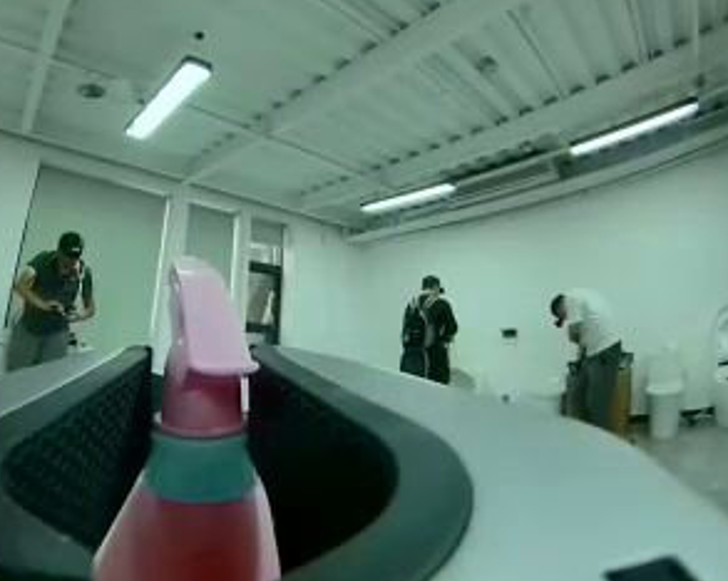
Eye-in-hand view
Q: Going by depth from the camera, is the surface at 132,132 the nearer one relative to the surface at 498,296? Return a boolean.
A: true
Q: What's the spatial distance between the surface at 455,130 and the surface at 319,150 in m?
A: about 1.36 meters
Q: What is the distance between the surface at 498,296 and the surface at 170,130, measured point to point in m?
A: about 4.21 meters
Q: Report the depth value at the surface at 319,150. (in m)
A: about 3.72 meters
